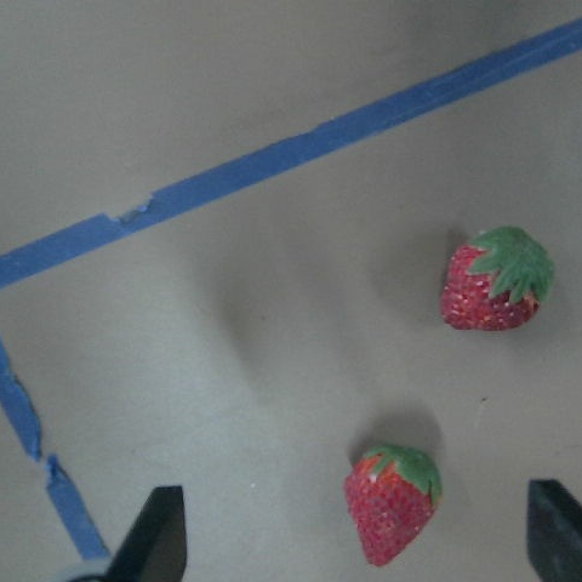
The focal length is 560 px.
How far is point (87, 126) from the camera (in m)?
0.18
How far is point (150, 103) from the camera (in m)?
0.18
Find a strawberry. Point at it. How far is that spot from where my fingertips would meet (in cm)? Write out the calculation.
Where the fingertips would meet: at (352, 495), depth ≈ 16.0 cm
Strawberry: at (393, 488), depth ≈ 18.5 cm
Ahead = object depth - fingertip depth = 18.5 - 16.0 = 2.5 cm
Right of the fingertips ≈ 1.5 cm
Down from the fingertips ≈ 0.6 cm
Total distance = sqrt(ahead^2 + right^2 + down^2) = sqrt(2.5^2 + 1.5^2 + 0.6^2) = 3.0 cm
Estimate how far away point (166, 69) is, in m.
0.18
